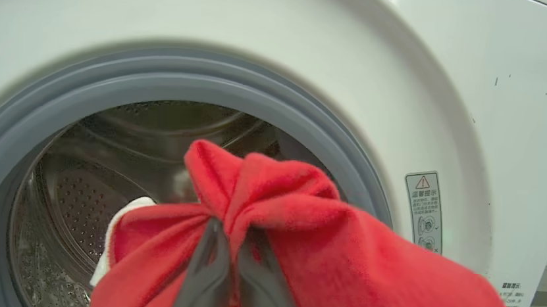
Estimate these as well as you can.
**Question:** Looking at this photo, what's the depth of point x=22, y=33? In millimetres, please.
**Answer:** Around 148 mm

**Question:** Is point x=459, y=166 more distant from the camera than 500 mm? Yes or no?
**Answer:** No

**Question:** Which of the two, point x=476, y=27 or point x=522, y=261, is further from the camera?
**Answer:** Point x=522, y=261

